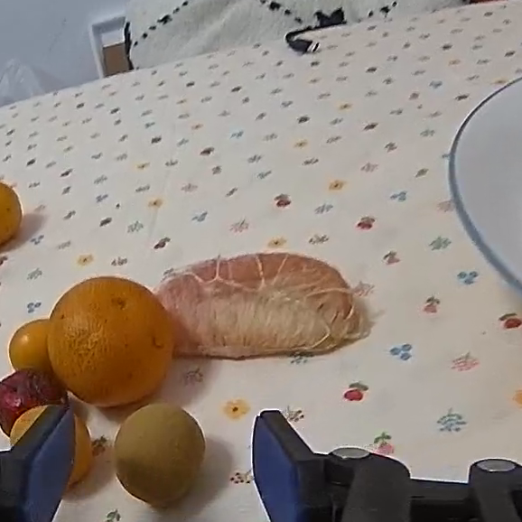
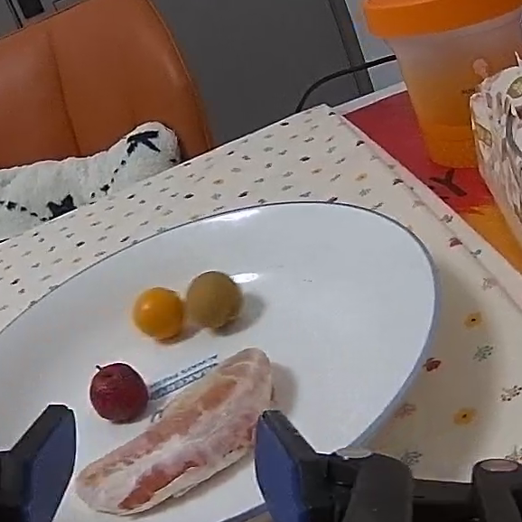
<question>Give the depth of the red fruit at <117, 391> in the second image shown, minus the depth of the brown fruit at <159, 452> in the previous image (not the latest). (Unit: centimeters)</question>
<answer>9.3 centimeters</answer>
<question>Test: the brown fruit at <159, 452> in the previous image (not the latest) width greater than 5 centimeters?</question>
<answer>No</answer>
